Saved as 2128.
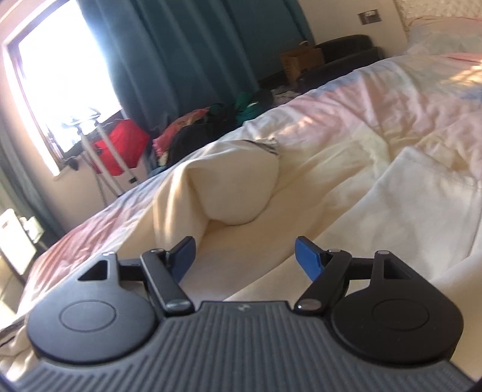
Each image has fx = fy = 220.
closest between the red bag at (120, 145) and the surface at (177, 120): red bag at (120, 145)
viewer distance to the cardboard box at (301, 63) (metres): 1.31
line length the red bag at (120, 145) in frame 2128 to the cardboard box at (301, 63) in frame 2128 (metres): 1.26
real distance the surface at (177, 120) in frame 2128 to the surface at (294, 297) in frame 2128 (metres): 1.39
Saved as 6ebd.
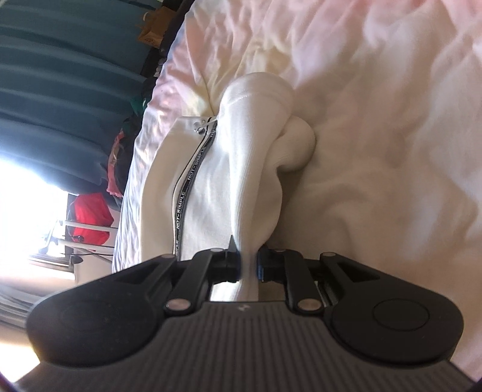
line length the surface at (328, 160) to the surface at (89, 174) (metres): 1.60
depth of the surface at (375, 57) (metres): 0.11
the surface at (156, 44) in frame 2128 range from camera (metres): 1.20
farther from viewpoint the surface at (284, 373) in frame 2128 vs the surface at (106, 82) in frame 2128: surface at (106, 82) in frame 2128
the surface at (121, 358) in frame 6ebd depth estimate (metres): 0.03
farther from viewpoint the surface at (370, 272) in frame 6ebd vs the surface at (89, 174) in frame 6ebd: surface at (89, 174) in frame 6ebd
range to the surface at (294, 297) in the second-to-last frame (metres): 0.16
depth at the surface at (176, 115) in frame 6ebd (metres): 0.36
